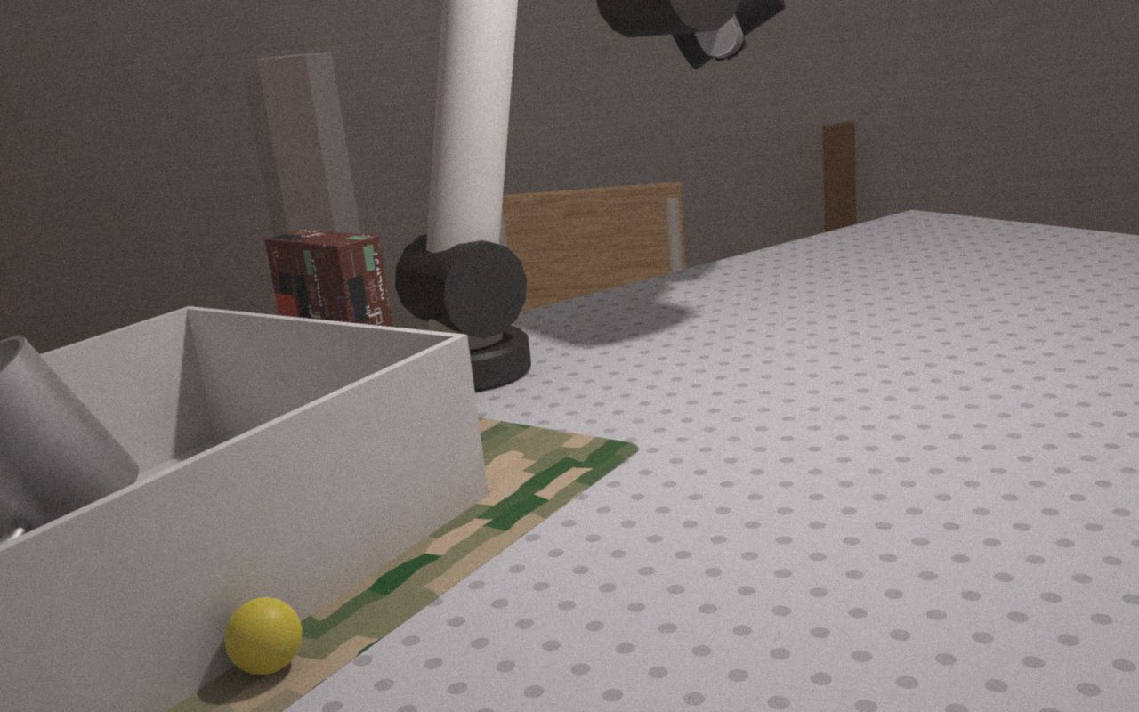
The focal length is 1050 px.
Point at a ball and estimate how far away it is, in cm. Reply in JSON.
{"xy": [262, 635], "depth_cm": 54.2}
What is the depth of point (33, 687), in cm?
47.7
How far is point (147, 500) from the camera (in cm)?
51.8
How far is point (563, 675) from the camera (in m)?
0.535
